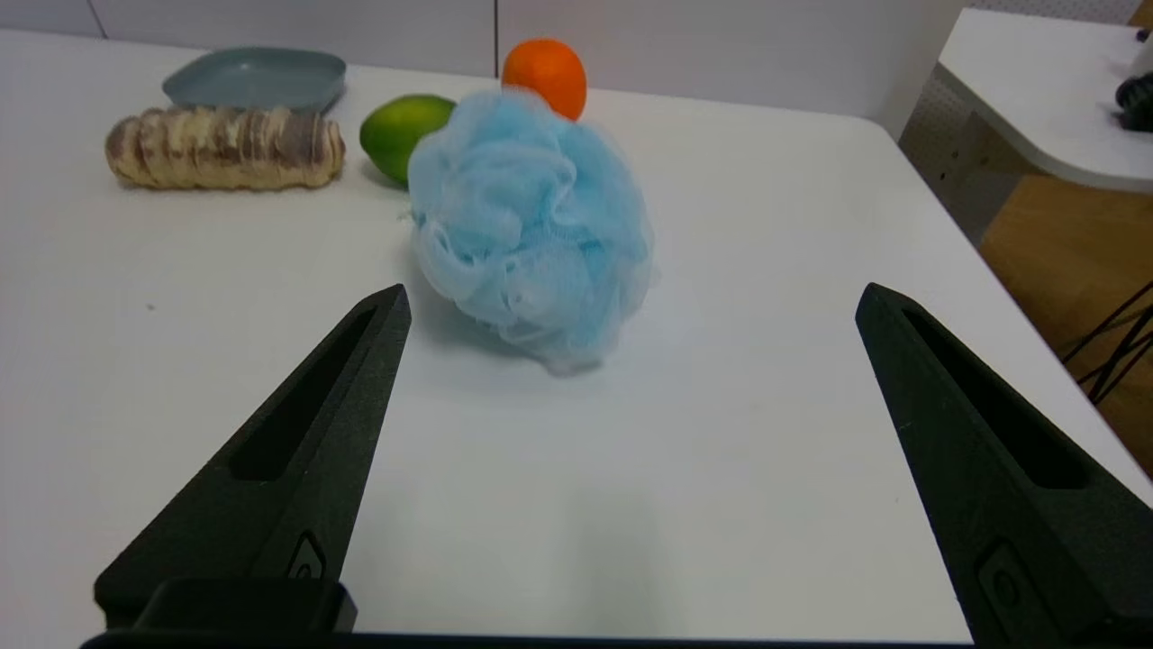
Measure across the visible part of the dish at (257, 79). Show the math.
Physical span ≈ 14.0 cm
Edge pixels: (172, 74), (344, 83)
Span in pixels = √((344 - 172)² + (83 - 74)²) = 172 px
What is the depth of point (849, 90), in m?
0.597
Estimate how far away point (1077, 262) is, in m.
1.863
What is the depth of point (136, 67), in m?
0.555
